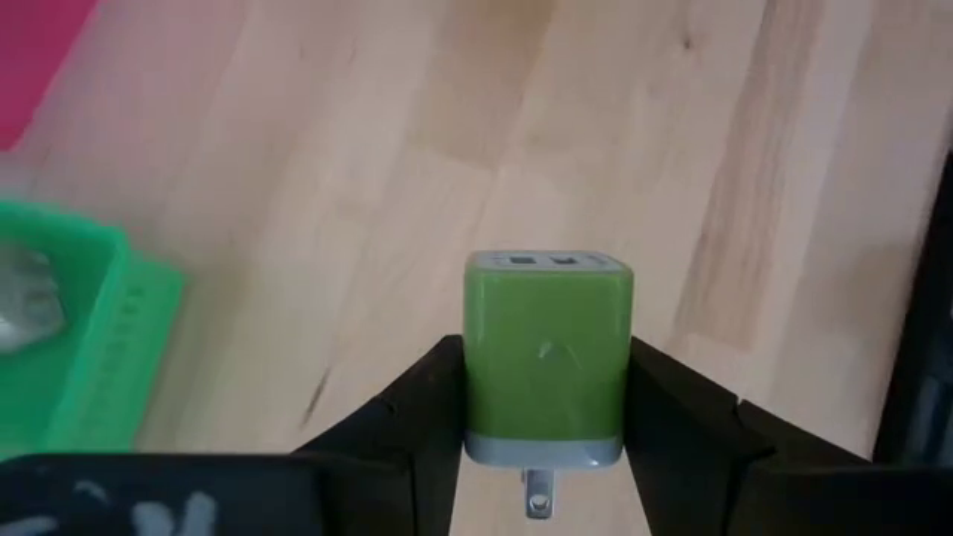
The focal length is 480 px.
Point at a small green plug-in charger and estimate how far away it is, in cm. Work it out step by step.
Location: (544, 358)
Endpoints: (468, 384), (624, 384)
Size in the image = 624 - 468 = 156 px
Physical size ≈ 2.9 cm
Distance = focal length · physical size / size in the image = 480 · 2.9 / 156 = 8.9 cm
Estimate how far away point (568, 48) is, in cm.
22.8
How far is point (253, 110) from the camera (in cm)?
22.7
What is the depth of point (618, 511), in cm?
20.3
